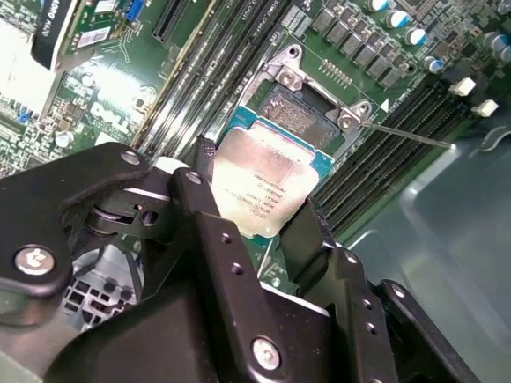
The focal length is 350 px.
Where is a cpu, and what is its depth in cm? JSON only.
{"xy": [265, 181], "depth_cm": 14.7}
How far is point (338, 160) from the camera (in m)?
0.235
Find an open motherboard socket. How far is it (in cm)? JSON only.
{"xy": [299, 110], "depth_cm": 21.5}
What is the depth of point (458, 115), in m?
0.213
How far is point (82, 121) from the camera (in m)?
0.230
